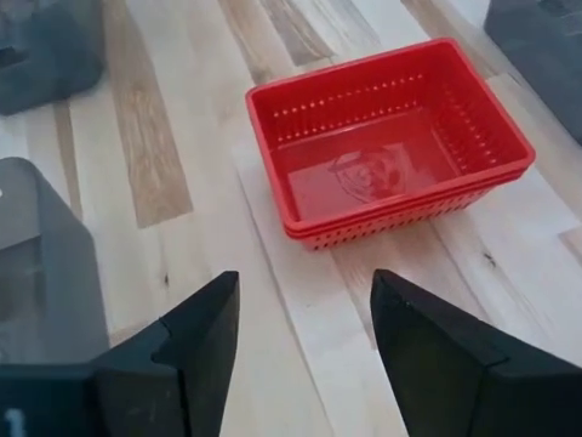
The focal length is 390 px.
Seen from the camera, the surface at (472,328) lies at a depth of 7.3 cm.
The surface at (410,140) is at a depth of 32.3 cm.
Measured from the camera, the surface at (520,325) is 26.4 cm away.
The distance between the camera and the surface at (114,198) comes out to 32.6 cm.
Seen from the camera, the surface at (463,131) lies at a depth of 28.8 cm.
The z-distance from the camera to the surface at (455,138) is 29.9 cm.
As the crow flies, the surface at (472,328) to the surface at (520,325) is 22.9 cm.
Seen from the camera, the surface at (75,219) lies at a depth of 28.8 cm.
